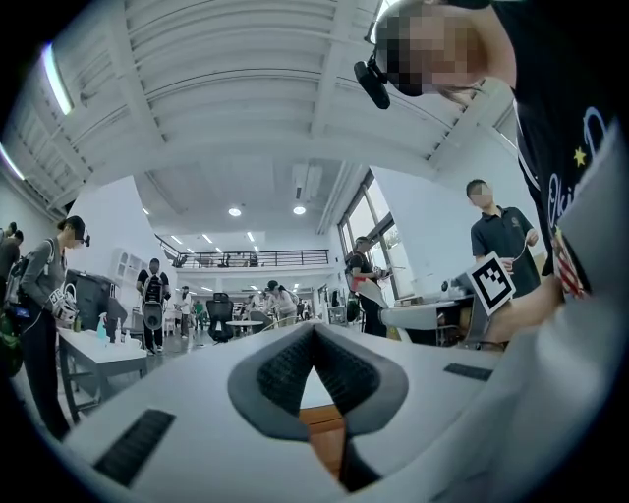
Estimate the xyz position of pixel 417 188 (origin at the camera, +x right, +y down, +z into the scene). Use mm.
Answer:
(1874, -1090, 2210)

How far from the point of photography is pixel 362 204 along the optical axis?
477.3 cm

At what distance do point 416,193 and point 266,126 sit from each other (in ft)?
8.423

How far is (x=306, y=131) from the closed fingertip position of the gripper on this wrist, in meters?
1.870

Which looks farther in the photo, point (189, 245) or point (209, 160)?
point (189, 245)

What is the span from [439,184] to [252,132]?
2.647 meters

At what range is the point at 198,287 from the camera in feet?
18.973

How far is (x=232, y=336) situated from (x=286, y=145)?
113.82 inches

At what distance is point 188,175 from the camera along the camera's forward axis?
14.143 feet

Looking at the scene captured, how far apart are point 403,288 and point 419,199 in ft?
6.577

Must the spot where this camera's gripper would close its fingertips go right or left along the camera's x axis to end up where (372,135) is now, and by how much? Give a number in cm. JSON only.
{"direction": "right", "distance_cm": 74.2}

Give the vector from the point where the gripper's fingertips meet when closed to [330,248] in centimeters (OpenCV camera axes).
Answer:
(82.9, -9.7, 654.2)

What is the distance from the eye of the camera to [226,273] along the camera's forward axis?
5.867 metres

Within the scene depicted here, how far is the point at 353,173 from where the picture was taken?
4.351 metres

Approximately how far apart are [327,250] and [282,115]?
617.9 cm

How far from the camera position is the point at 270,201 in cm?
641.2

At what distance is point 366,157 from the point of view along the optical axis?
1565 mm

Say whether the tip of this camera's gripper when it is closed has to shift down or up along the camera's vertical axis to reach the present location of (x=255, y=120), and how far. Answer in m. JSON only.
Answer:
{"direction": "up", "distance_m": 1.427}

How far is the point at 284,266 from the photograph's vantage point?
255.20 inches

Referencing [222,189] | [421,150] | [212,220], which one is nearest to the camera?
[421,150]

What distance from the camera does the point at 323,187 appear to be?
18.843 feet

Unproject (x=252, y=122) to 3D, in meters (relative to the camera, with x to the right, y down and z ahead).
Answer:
(-0.644, -1.363, 1.234)

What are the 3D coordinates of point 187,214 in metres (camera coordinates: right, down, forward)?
(-6.247, -1.723, 6.016)

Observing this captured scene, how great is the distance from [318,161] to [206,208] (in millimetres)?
5478

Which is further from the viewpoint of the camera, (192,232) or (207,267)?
(192,232)

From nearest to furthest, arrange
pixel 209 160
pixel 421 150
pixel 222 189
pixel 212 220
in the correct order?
1. pixel 421 150
2. pixel 209 160
3. pixel 222 189
4. pixel 212 220

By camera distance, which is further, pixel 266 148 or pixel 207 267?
pixel 207 267
